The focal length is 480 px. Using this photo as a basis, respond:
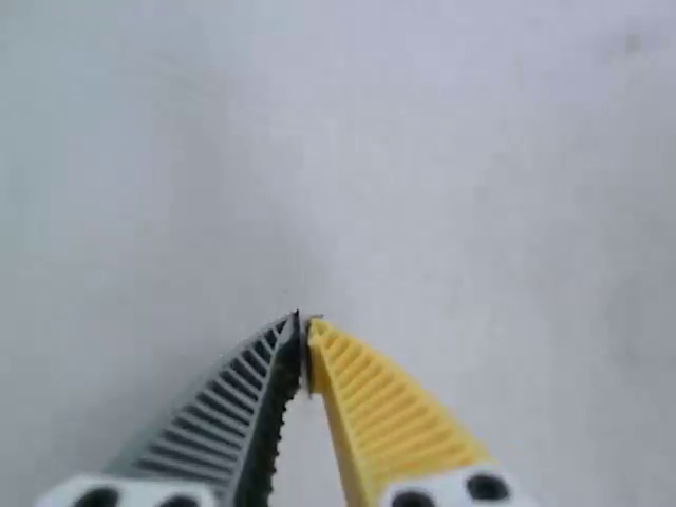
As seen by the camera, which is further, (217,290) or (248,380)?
(217,290)

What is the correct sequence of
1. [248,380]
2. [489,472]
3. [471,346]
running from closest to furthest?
[489,472] < [248,380] < [471,346]

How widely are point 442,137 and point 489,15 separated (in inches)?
2.01

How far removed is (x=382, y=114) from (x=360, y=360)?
10.2 centimetres

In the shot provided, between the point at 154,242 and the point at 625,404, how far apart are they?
173 mm

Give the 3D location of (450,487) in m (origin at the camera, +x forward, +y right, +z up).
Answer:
(0.075, 0.017, -0.036)

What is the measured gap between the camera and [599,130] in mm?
164

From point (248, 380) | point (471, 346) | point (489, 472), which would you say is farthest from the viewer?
point (471, 346)

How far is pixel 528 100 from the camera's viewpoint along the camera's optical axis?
17.1 cm

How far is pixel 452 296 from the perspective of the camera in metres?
0.162

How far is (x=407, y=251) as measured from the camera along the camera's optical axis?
0.552 ft

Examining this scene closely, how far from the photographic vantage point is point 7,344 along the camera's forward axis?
0.627 ft

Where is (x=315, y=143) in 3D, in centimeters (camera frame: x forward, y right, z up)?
(18.4, -1.0, 4.3)

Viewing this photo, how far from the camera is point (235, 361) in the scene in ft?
0.369

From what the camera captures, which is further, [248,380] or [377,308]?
[377,308]

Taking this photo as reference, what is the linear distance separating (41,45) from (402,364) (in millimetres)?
215

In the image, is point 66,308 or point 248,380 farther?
point 66,308

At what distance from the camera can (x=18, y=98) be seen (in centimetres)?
21.4

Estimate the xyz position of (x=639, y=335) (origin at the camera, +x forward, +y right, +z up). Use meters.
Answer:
(0.149, 0.093, -0.025)

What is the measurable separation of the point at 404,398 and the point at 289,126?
12.2 centimetres

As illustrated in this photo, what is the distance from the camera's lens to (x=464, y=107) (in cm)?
17.5

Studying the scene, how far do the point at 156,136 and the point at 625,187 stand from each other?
0.177 meters

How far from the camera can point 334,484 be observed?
0.516ft
